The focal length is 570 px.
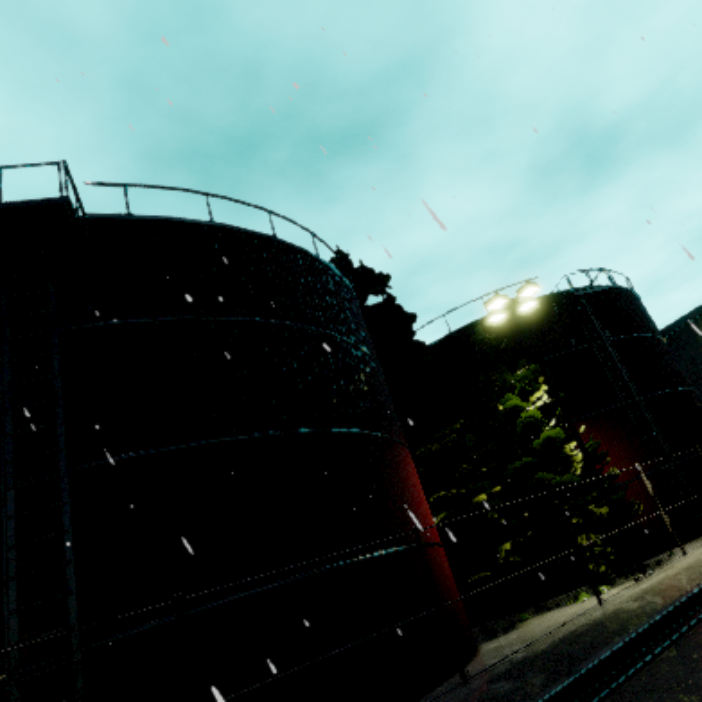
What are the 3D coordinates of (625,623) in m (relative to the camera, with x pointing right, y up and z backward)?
(5.87, -5.71, -12.03)

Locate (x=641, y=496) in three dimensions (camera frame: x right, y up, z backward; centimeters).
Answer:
(1228, -603, -2324)

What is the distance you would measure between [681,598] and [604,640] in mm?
2297

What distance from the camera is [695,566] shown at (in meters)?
15.0

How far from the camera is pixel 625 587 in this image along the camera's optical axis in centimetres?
1576

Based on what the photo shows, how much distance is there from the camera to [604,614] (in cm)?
1318

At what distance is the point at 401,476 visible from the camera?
16.7 m

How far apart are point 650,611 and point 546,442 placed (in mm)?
8504

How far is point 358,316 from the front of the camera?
20160 mm

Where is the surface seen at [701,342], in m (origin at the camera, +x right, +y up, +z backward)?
(33.29, 0.86, -50.46)

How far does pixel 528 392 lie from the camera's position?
2251 cm

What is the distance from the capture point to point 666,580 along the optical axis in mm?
14314

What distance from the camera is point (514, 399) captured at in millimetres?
21190

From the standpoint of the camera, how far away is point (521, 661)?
1182cm
